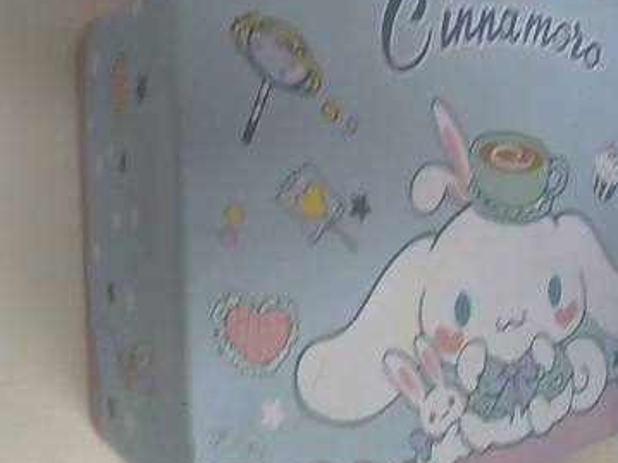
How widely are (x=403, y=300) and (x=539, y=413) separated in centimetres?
5.9

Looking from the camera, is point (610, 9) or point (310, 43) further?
point (610, 9)

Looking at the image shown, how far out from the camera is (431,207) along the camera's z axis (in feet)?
0.52

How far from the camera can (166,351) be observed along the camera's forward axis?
0.13 metres

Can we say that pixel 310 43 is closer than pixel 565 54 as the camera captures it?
Yes

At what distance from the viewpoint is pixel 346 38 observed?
0.14 meters

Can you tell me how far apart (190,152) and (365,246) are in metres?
0.05

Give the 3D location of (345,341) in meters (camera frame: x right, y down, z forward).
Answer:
(0.008, 0.023, 0.147)

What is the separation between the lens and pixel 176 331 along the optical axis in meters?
0.13

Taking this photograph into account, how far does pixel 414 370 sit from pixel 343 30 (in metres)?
0.08

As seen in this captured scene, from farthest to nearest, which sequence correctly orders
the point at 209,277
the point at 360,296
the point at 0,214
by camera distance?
the point at 0,214 > the point at 360,296 > the point at 209,277

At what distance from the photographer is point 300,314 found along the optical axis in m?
0.14

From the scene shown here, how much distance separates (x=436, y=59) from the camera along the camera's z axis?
0.16 meters

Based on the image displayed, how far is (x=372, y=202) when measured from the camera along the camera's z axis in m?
0.15

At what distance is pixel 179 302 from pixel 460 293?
7.2 centimetres

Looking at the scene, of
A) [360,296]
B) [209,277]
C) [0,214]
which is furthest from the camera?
[0,214]

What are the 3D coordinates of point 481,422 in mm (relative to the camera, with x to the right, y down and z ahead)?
(42, 47, 173)

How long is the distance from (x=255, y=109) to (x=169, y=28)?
23 millimetres

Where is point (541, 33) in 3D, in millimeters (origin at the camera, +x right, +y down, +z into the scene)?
(61, -52, 177)

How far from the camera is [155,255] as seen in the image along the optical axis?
135 millimetres

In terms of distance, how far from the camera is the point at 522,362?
0.18 m

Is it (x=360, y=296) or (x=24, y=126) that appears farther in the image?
(x=24, y=126)

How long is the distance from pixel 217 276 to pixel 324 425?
0.04m
